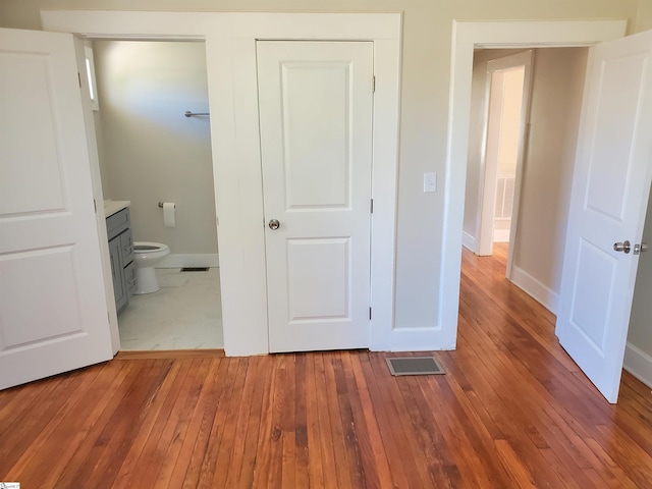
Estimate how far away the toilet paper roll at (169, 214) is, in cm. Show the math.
Opposite edges: (169, 202), (168, 226)
Real size ≈ 25.8 cm
Size in pixels = √((169 - 168)² + (226 - 202)²) = 24 px
Focal length ≈ 470 px
Distance = focal length · real size / size in pixels = 470 · 25.8 / 24 = 505.2 cm
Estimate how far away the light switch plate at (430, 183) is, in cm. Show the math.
Opposite edges: (430, 172), (429, 192)
Real size ≈ 12.9 cm
Size in pixels = √((430 - 429)² + (192 - 172)²) = 20 px
Distance = focal length · real size / size in pixels = 470 · 12.9 / 20 = 303.1 cm
